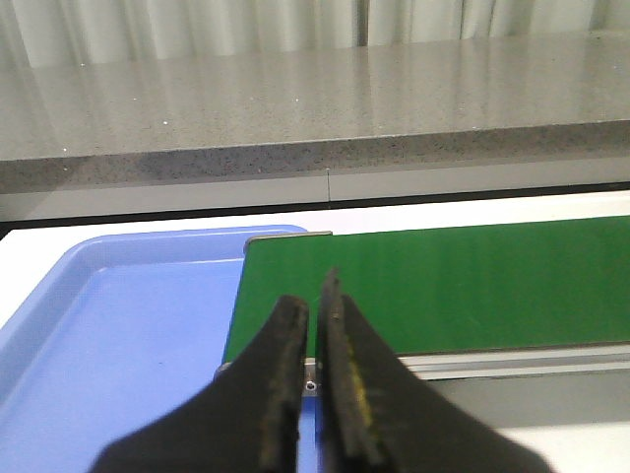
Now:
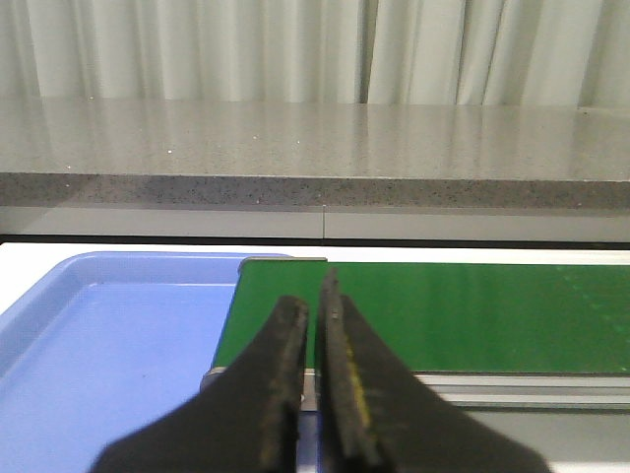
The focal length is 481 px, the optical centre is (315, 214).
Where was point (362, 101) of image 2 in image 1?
[362, 43]
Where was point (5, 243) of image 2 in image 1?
[11, 231]
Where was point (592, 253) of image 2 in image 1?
[606, 196]
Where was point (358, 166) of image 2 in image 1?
[360, 123]
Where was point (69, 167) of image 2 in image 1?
[65, 149]
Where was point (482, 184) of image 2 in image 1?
[490, 134]
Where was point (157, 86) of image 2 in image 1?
[148, 46]
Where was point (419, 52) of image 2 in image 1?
out of view
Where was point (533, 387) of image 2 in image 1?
[544, 359]
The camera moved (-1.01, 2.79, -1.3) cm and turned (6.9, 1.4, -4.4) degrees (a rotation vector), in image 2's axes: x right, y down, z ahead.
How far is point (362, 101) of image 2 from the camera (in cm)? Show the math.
Match in image 1: (362, 43)
Lens distortion: small
Without the rotation = (362, 43) rotated by (-6.9, -1.4, 4.4) degrees = (359, 110)
Parallax in y = 110 - 101 = 9 px, too small to triangulate
Depth by eye: about 113.6 cm
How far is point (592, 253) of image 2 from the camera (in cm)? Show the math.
Match in image 1: (606, 196)
Lens distortion: small
Without the rotation = (606, 196) rotated by (-6.9, -1.4, 4.4) degrees = (590, 276)
Parallax in y = 276 - 253 = 23 px
Pixels from centre = 276 - 214 = 62 px
Depth = (focal length * move down - pixels from centre * move ahead) / parallax = (481 * 2.79 - 62 * (-1.3)) / 23 = (1341.99 - (-80.6)) / 23 = 1422.59 / 23 = 61.9 cm
